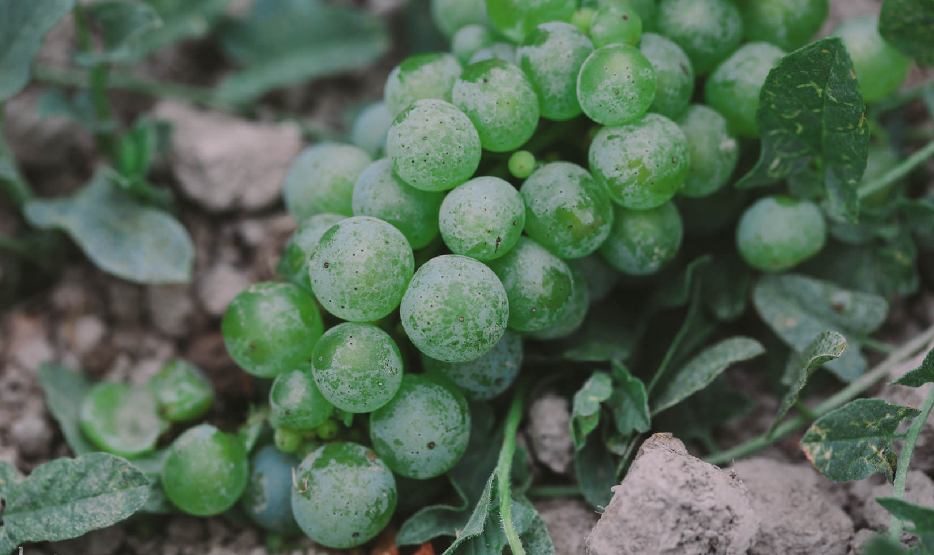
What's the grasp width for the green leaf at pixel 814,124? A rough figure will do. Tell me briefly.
17mm, roughly.
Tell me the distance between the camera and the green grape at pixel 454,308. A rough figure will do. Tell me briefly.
About 149mm.
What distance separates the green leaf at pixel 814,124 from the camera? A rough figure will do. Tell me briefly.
Looks like 172mm.
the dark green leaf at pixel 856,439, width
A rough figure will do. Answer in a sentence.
I'd say 11mm.
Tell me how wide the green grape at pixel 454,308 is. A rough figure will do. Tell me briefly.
16mm, roughly.
